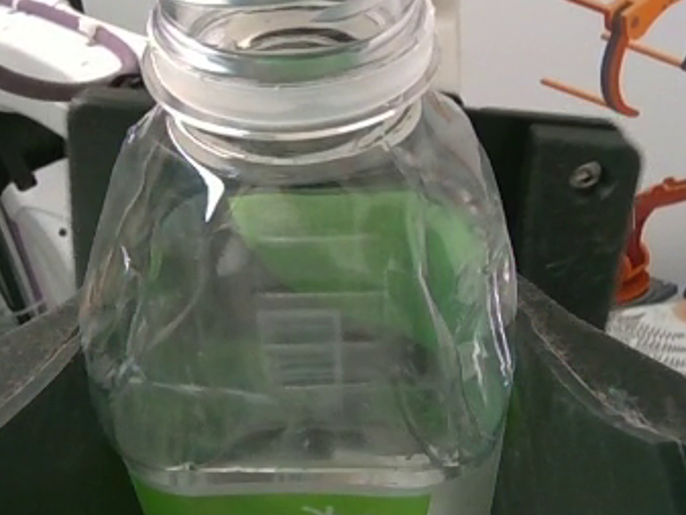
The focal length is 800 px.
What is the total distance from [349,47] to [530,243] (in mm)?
93

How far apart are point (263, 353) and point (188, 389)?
1.0cm

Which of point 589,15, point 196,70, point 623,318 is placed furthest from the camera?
point 623,318

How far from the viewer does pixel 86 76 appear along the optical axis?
355 millimetres

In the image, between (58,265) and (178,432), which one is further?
(58,265)

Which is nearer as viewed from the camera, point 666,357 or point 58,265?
point 666,357

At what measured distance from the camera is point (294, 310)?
8.9 cm

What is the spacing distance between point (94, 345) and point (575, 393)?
55mm

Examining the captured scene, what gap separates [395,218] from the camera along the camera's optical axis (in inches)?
3.54

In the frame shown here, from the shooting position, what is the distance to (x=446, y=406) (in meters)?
0.097

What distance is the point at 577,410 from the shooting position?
84mm

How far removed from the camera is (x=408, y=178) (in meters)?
0.091

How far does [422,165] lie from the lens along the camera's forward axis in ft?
0.306

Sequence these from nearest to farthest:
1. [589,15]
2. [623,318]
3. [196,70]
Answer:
[196,70], [589,15], [623,318]

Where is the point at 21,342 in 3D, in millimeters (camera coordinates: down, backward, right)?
(10, -97, -39)

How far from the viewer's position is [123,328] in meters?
0.094

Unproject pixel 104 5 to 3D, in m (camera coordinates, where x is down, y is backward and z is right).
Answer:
(-0.236, -0.723, -0.223)

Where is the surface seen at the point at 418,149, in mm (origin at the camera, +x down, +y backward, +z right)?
(-13, -94, 9)

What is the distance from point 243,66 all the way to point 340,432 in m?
0.042

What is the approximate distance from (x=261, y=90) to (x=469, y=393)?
0.044 meters

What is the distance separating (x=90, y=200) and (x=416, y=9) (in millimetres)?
98

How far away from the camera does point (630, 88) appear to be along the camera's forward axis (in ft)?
2.457

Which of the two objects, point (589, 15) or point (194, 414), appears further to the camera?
point (589, 15)
